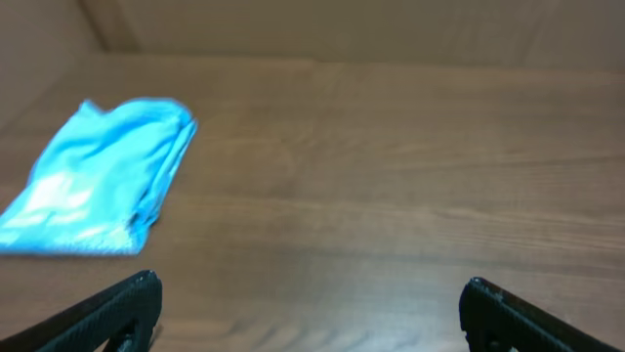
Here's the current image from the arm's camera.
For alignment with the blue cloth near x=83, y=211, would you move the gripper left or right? left
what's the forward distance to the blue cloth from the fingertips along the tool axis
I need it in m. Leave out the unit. 0.243
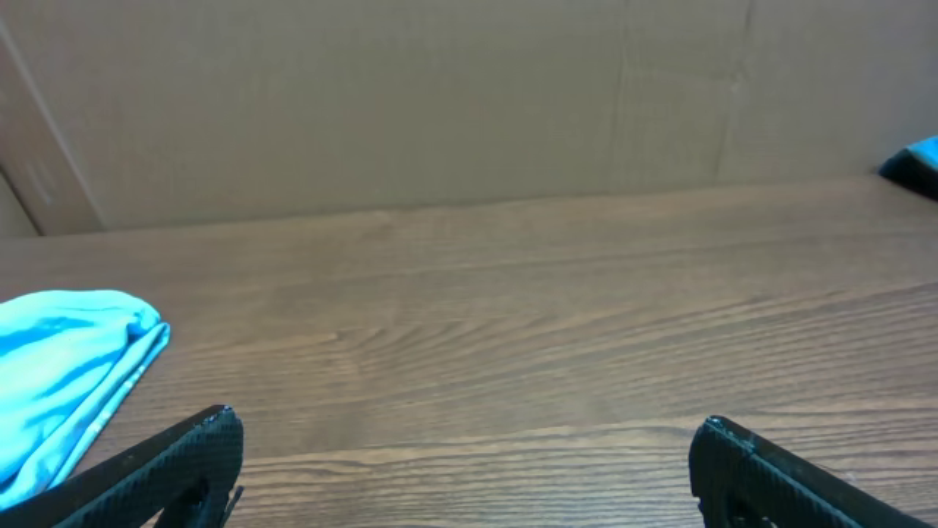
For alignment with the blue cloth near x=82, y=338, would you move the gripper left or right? left
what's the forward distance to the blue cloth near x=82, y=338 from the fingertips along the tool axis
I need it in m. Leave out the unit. 0.221
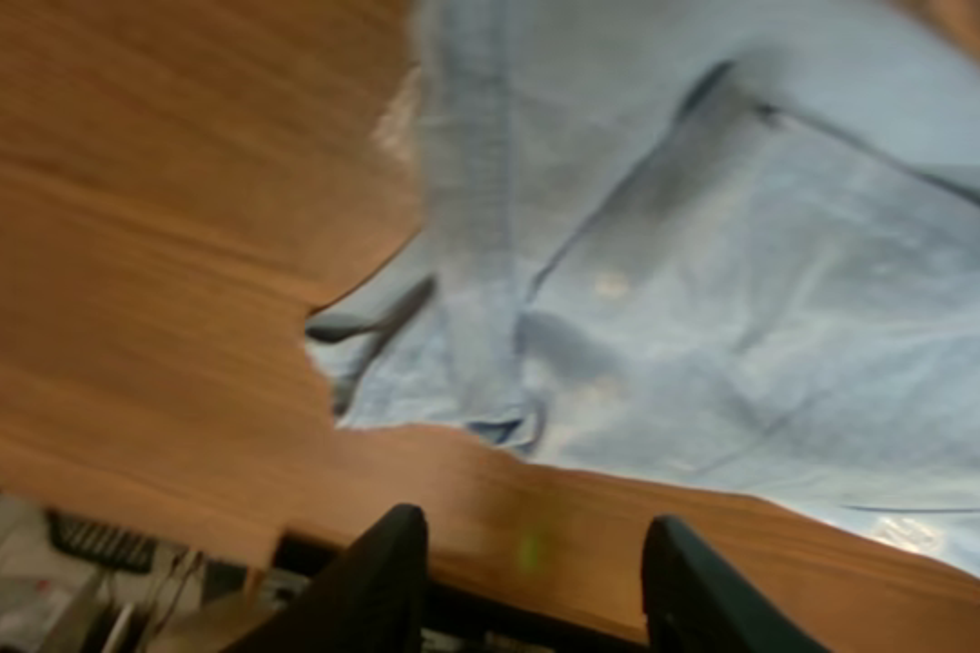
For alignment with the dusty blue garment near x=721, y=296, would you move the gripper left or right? right
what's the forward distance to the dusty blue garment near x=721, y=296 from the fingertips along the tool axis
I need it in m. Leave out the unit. 0.093
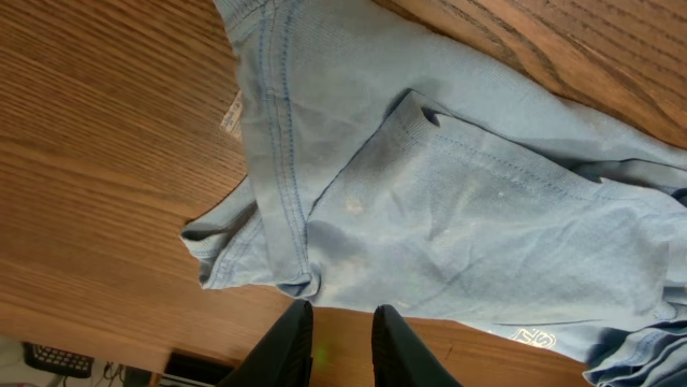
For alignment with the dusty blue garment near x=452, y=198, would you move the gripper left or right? right
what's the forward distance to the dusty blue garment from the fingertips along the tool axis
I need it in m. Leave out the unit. 0.074
